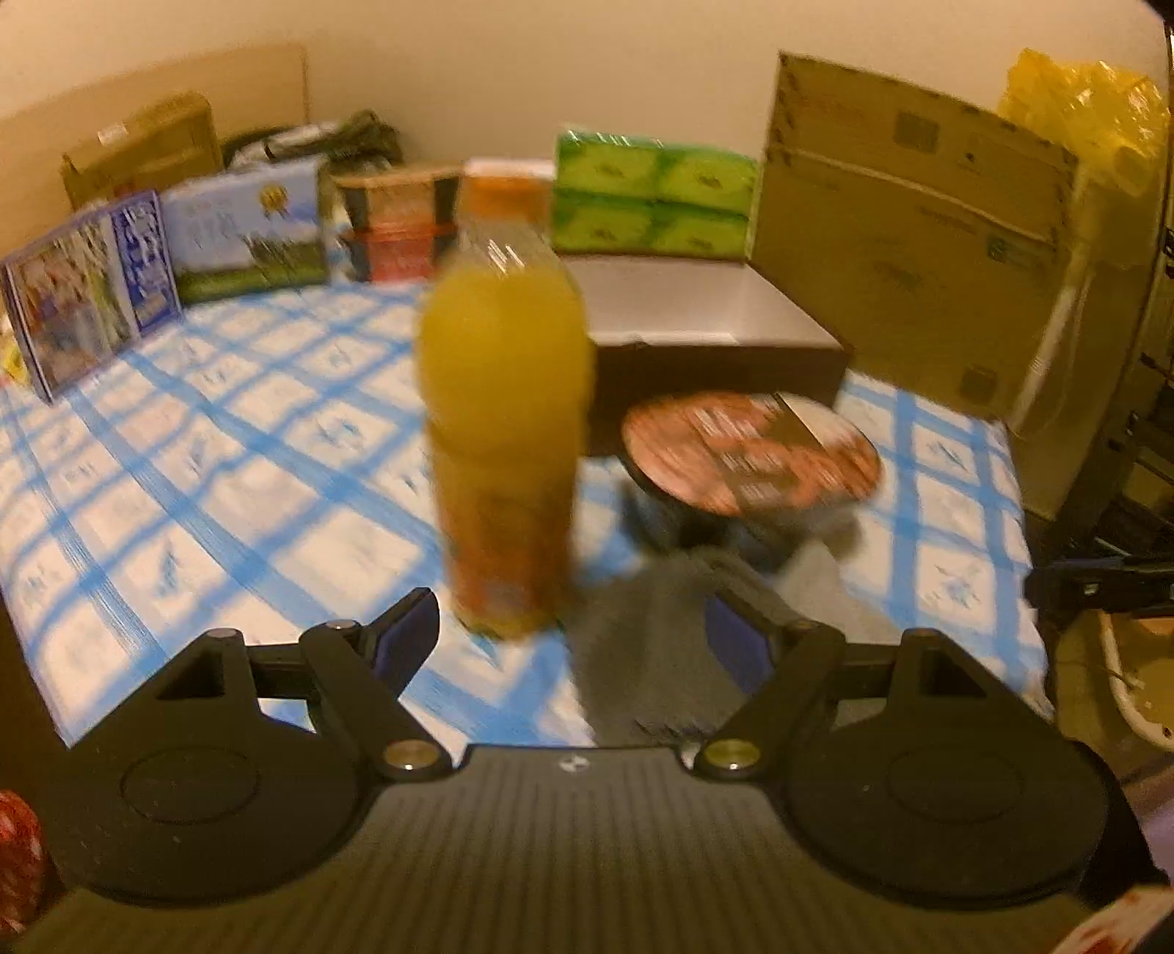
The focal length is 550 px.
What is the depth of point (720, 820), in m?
0.049
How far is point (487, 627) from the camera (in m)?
0.342
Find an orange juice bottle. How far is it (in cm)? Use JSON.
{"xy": [503, 346], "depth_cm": 23.4}
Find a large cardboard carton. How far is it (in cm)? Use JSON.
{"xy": [915, 216], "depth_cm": 51.4}
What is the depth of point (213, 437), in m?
0.476
